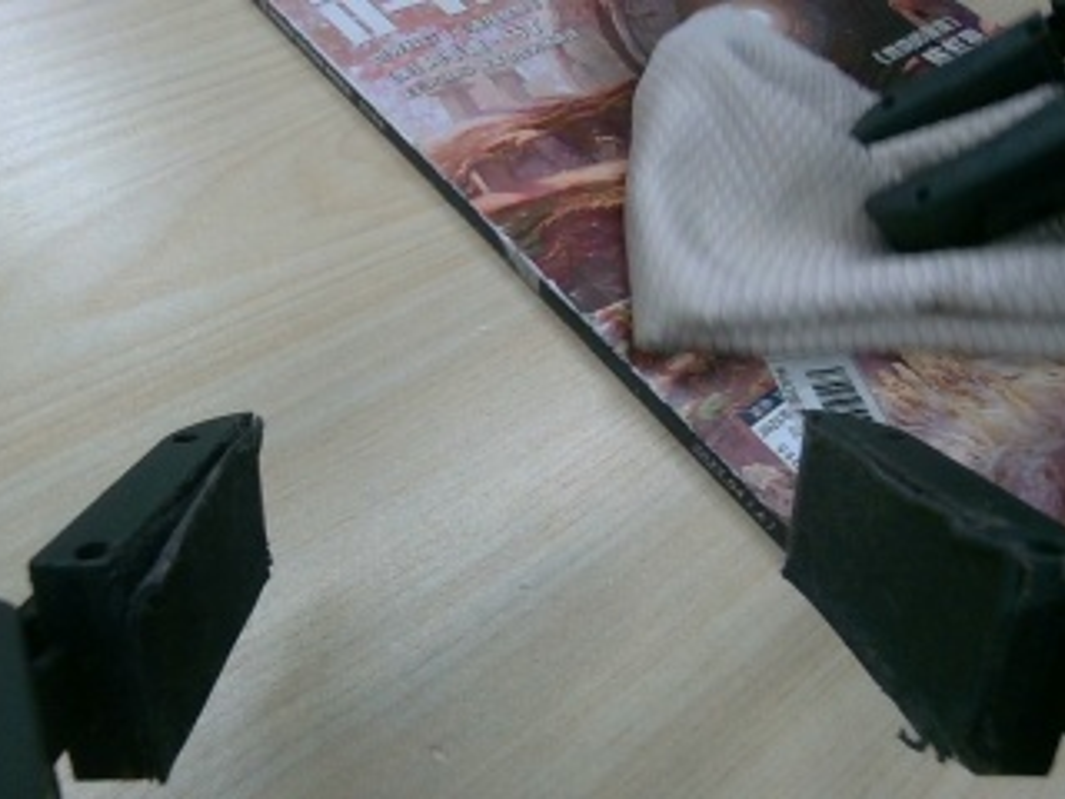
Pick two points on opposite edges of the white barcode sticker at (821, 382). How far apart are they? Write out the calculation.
True span ≈ 2.0 cm
Edge pixels: (774, 375), (870, 390)
Span in pixels = √((870 - 774)² + (390 - 375)²) = 97 px
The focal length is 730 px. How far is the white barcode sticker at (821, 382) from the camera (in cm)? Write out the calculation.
Distance = focal length × true span / span in pixels = 730 × 2.0 / 97 = 15.1 cm
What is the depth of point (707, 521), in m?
0.14
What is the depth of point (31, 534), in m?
0.13
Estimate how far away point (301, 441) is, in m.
0.14
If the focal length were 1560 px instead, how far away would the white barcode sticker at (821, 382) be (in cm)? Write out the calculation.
Distance = focal length × true span / span in pixels = 1560 × 2.0 / 97 = 32.2 cm
